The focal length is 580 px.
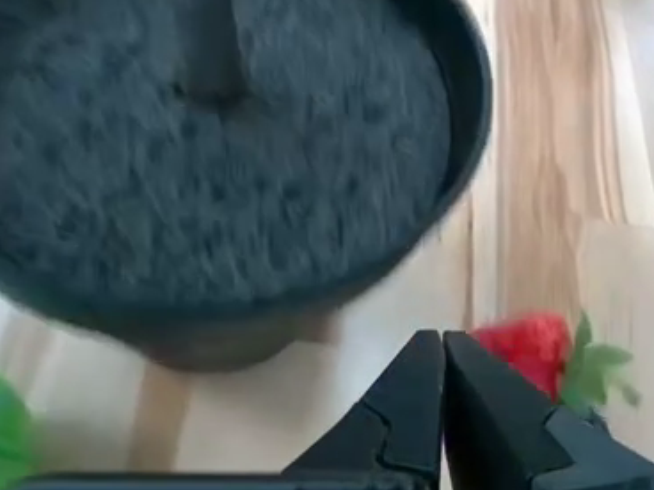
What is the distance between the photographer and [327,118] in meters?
0.125

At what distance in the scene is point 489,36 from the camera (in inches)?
10.79

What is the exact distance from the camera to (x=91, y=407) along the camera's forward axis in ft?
0.564

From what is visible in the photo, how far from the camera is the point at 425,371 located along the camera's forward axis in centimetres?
8.4

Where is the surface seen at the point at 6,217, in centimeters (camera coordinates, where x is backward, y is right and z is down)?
(-10.9, -5.6, -0.5)

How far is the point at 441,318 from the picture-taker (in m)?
0.199

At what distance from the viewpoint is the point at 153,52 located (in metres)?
0.128

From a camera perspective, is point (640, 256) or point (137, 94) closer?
point (137, 94)

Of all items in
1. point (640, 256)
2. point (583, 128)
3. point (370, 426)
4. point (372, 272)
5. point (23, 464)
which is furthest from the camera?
point (583, 128)

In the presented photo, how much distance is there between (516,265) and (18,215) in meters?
0.165

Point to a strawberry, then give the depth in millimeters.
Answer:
(534, 350), 173 millimeters

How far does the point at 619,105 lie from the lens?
26.4 centimetres

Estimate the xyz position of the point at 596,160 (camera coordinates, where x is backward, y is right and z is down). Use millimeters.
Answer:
(-245, 120, -38)

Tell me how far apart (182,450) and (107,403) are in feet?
0.083

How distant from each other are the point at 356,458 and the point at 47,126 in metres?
0.092

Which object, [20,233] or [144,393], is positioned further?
[144,393]

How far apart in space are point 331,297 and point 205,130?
4.4 centimetres

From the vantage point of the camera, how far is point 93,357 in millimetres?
179
